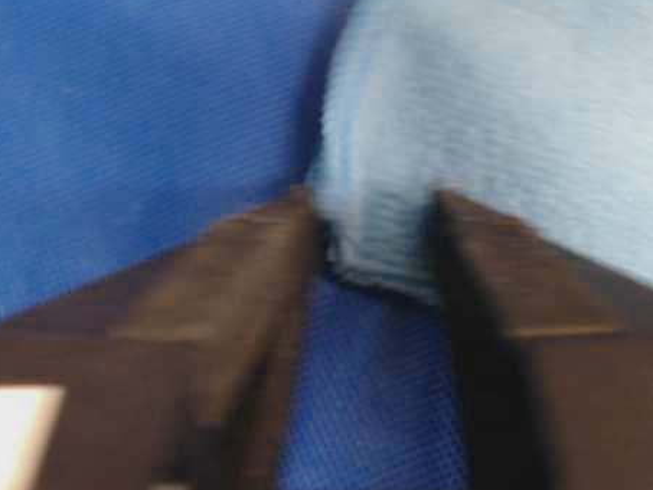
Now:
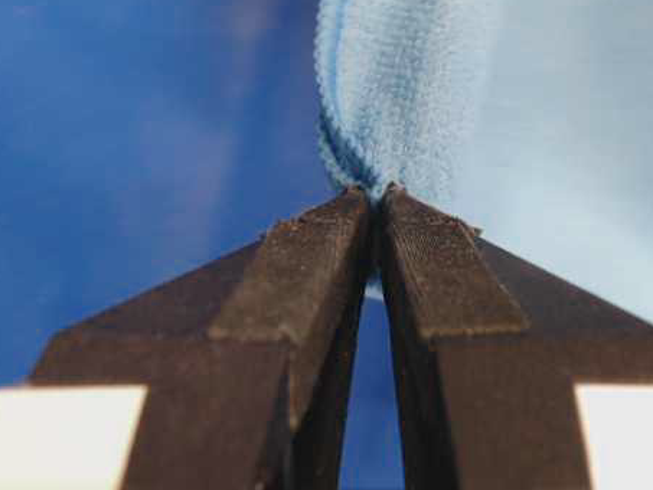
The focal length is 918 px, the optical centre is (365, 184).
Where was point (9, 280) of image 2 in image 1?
[127, 105]
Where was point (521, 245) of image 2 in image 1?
out of view
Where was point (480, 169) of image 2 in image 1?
out of view
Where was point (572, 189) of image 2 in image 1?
out of view
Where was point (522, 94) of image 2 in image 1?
out of view
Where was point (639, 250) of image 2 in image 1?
out of view
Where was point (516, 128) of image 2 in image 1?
out of view
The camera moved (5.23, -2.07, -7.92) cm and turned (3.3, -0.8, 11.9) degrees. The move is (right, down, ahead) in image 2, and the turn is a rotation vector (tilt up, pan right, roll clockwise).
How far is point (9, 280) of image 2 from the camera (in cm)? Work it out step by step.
Same point in image 1: (127, 105)
Lens distortion: small
With the camera's turn undone = (127, 105) rotated by (-3.3, 0.8, -11.9) degrees = (135, 207)
Parallax in x = 135 − 9 = 126 px
Pixels from centre = 135 − 365 = -230 px
Depth = (focal length × move right − pixels from centre × move ahead) / parallax = (918 × 5.23 − (-230) × (-7.92)) / 126 = (4801.14 − 1821.6) / 126 = 2979.54 / 126 = 23.6 cm
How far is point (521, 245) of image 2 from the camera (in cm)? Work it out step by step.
Same point in image 1: out of view, so can't triangulate
Depth by eye ≈ 20.6 cm
